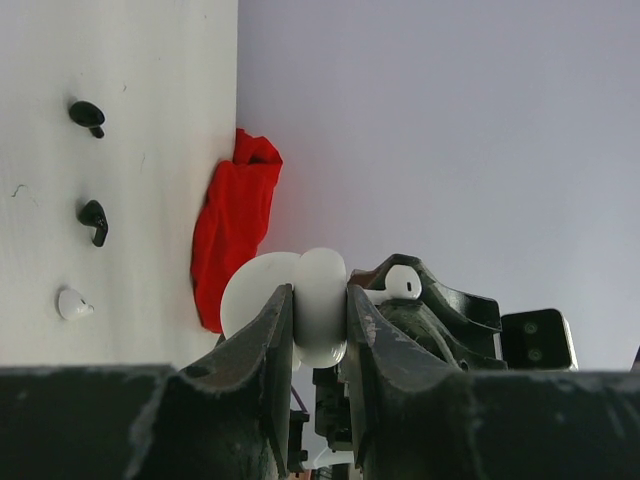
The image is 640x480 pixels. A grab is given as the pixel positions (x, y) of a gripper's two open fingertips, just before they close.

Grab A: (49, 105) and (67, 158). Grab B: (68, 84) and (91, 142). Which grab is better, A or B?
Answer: B

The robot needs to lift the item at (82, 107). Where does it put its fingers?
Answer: [[71, 89], [88, 137]]

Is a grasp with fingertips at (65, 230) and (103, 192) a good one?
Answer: Yes

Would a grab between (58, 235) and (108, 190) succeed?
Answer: Yes

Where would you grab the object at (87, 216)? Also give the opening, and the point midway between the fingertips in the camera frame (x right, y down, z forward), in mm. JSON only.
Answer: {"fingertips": [[69, 228], [103, 202]], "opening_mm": 38, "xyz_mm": [-143, -15, 233]}

